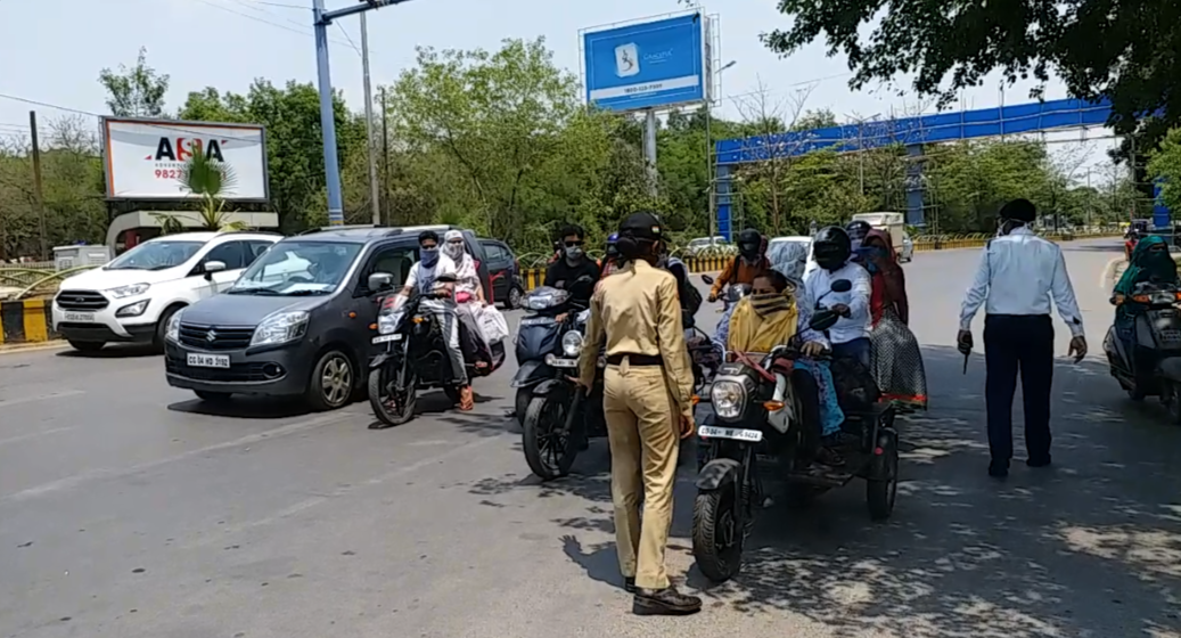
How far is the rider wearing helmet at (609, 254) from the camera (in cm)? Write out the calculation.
Edges: (608, 235), (612, 272)
Real span ~ 28.1 cm
Apparent span = sqrt((612 - 608)**2 + (272 - 235)**2) = 37 px
Focal length ~ 1030 px
Depth = focal length * real span / apparent span = 1030 * 28.1 / 37 = 782.2 cm
